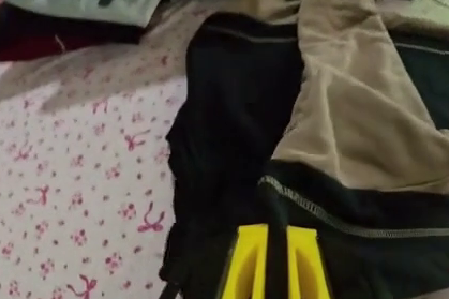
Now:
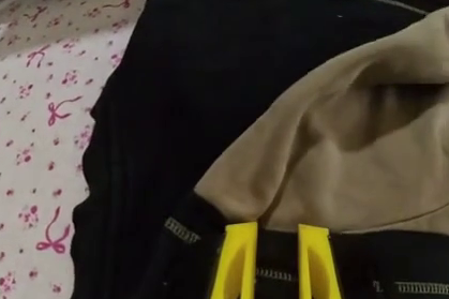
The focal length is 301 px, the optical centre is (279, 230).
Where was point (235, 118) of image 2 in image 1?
[268, 130]
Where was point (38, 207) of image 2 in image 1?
[134, 204]
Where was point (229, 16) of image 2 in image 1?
[246, 66]
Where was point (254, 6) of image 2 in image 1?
[260, 58]
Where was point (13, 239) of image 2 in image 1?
[115, 231]
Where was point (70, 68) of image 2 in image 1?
[134, 110]
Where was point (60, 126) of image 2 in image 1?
[140, 150]
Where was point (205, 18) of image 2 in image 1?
[231, 69]
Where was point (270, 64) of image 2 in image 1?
[282, 95]
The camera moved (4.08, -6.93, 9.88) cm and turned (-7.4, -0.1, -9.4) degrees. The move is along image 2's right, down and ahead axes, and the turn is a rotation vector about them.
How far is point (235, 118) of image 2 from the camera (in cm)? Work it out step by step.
In image 1: (268, 130)
Lens distortion: too large to triangulate
Depth ≈ 20.0 cm
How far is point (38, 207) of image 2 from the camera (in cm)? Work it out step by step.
In image 1: (134, 204)
Lens distortion: too large to triangulate
Depth ≈ 18.1 cm
